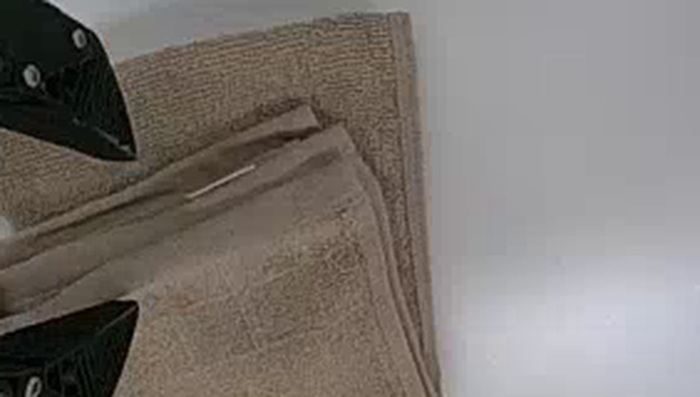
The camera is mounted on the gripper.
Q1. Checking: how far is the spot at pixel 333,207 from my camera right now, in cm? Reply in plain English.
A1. 22.3 centimeters from the camera.

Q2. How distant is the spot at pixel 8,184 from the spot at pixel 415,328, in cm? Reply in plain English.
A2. My estimate is 19.0 centimeters.

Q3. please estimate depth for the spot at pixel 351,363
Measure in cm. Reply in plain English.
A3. Close to 25.1 centimeters.

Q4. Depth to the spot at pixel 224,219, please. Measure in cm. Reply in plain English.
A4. About 21.8 centimeters.

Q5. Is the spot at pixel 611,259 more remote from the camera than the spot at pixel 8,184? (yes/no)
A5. yes

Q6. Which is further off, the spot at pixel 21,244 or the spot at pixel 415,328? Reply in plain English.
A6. My answer is the spot at pixel 415,328.

